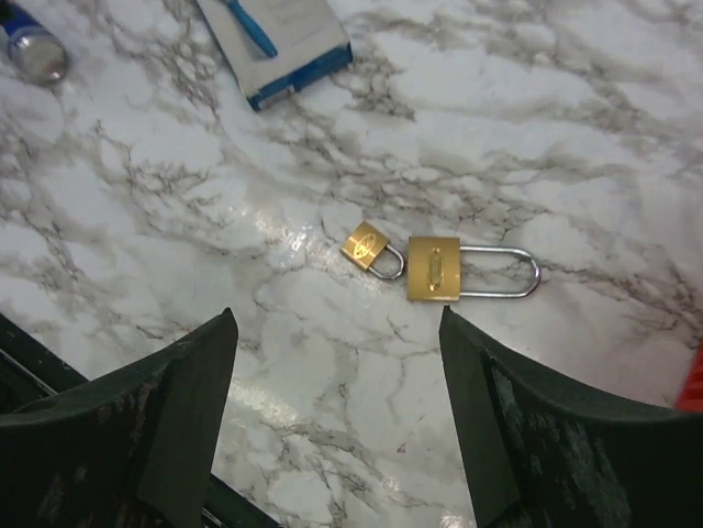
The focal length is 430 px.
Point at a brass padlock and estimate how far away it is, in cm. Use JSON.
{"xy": [433, 255], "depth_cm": 37.5}
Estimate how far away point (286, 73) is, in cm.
40.8
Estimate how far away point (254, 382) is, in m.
0.389
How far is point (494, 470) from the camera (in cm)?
9.3
